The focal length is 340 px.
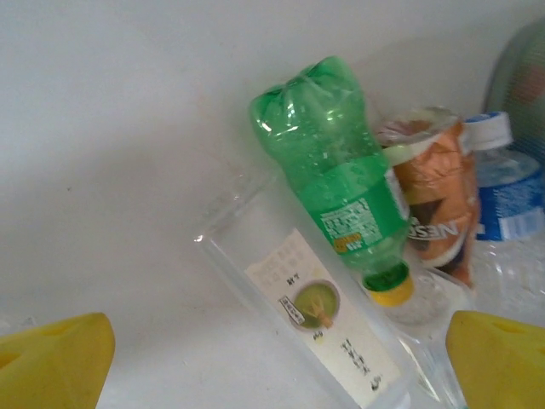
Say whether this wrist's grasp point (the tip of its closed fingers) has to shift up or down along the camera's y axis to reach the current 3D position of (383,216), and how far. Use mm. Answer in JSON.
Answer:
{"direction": "up", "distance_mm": 28}

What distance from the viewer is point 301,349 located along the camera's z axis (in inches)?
7.09

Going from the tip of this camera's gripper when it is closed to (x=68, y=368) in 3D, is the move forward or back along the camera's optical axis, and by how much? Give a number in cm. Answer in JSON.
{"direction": "back", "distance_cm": 1.7}

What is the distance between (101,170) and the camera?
0.582 feet

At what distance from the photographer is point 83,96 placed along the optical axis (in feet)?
0.558

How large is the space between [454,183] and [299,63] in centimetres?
12.3

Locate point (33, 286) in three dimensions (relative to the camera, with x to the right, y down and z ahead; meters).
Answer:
(-0.123, 0.043, 0.171)

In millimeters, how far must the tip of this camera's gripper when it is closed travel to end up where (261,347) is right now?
150

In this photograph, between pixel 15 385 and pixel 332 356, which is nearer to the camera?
pixel 15 385

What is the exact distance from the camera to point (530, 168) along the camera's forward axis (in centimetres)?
23.8

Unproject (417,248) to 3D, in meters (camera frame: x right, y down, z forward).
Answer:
(0.104, 0.032, 0.239)

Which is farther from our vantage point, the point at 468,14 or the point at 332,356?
the point at 468,14

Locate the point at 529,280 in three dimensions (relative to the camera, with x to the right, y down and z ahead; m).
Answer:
(0.200, 0.060, 0.259)

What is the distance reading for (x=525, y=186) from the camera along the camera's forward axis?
0.232 metres

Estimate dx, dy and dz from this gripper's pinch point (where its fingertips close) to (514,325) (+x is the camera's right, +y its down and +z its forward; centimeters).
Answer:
(5.6, -0.6, -1.4)

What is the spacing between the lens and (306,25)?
0.216 metres

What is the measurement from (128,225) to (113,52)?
0.301 ft

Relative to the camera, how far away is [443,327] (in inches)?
8.46

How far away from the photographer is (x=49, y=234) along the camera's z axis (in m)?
0.171

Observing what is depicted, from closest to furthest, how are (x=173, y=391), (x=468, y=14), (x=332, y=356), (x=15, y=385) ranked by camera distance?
(x=15, y=385)
(x=332, y=356)
(x=173, y=391)
(x=468, y=14)

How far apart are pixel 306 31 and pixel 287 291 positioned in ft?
0.539

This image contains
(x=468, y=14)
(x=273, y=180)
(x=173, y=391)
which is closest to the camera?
(x=273, y=180)

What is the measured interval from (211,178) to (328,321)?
0.105 meters

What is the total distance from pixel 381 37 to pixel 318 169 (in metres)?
0.135

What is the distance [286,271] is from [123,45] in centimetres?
14.5

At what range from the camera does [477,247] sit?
257 mm

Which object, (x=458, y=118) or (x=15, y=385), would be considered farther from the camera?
(x=458, y=118)
